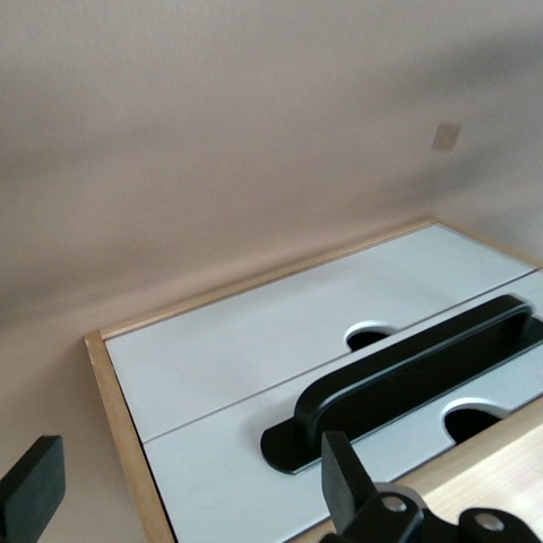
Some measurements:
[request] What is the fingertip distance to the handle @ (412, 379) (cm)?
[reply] 15.8
